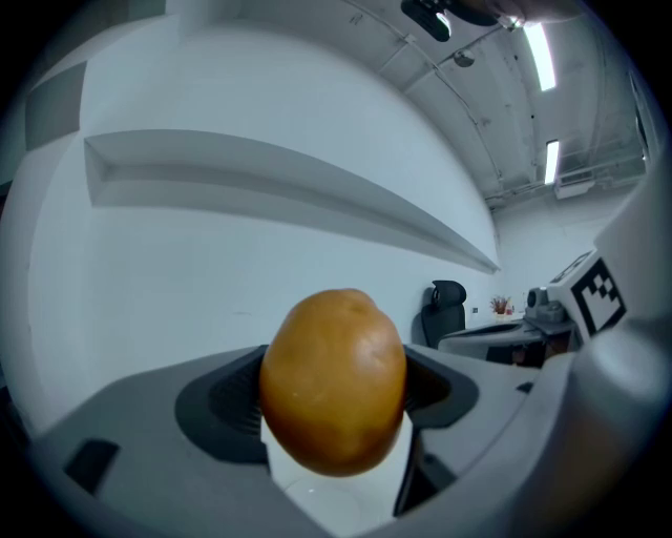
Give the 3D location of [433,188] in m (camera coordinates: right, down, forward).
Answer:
(0.568, -0.473, 0.784)

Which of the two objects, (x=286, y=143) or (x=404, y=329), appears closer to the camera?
(x=286, y=143)

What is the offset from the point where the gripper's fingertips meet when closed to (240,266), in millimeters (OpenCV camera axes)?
(-274, -62, 295)

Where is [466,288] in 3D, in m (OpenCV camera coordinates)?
(1.317, 0.193, 1.328)

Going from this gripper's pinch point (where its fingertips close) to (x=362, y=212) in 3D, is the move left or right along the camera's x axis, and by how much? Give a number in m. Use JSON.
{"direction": "right", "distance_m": 0.109}

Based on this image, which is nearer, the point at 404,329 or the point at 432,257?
the point at 404,329

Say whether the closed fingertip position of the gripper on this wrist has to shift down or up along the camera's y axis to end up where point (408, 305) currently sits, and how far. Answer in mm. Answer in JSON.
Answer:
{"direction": "down", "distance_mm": 132}

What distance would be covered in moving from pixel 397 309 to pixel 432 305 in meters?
0.241

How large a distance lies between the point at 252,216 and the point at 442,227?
3.239 ft

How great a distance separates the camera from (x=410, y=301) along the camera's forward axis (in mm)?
775

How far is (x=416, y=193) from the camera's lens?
64.7cm

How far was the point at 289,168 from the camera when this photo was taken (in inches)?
16.68

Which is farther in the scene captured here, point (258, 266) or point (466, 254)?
point (466, 254)

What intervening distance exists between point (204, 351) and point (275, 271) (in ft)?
1.003

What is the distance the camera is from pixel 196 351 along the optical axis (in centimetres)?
31.4

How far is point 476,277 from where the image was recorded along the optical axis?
1.602m

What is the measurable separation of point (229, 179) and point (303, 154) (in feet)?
0.805

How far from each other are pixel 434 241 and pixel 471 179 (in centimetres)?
225.2

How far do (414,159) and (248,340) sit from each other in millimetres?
1105

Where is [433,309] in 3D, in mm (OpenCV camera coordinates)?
(526, 218, 768)

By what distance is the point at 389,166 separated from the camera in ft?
1.850

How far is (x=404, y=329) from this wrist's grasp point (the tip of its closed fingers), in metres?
0.750

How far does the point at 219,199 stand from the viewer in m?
0.382

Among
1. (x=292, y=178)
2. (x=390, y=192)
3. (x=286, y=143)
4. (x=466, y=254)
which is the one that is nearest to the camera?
(x=286, y=143)

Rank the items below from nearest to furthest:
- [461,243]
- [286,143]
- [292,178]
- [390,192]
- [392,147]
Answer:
[286,143]
[292,178]
[390,192]
[392,147]
[461,243]

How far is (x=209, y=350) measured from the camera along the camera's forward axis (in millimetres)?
333

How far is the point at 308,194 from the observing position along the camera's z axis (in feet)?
1.752
